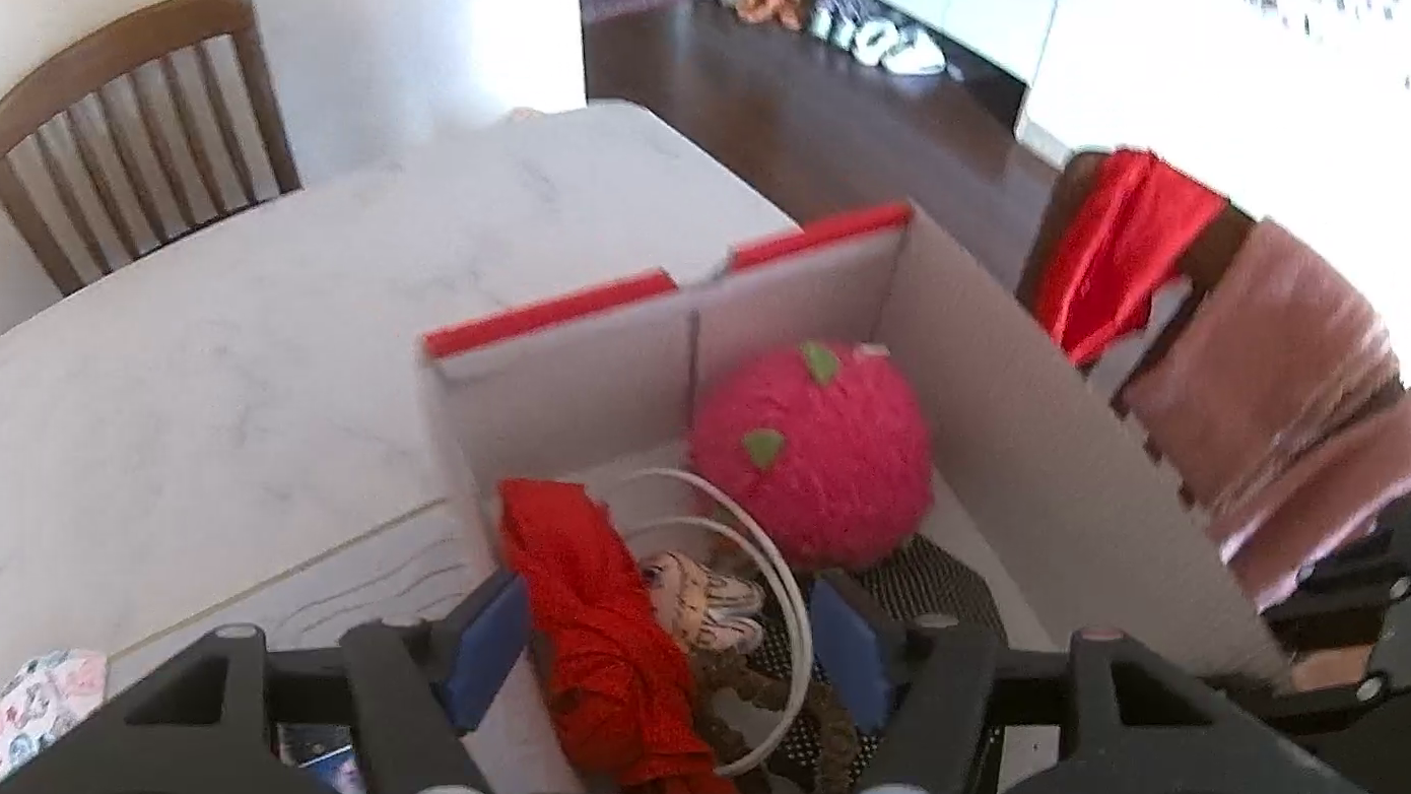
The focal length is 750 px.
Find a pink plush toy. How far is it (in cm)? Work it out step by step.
Position in the image: (812, 437)
Edges: (753, 362), (896, 546)
Size in pixels = sqrt((896 - 753)^2 + (546 - 362)^2) = 233 px
Actual size: about 8.4 cm
Distance = focal length * actual size / size in pixels = 750 * 8.4 / 233 = 27.0 cm
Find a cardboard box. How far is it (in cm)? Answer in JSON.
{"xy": [587, 386], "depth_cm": 27.8}
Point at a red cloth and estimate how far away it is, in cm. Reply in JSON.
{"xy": [1145, 212], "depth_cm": 45.3}
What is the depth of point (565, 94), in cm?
122.8
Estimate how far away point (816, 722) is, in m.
0.233
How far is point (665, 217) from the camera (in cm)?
43.0
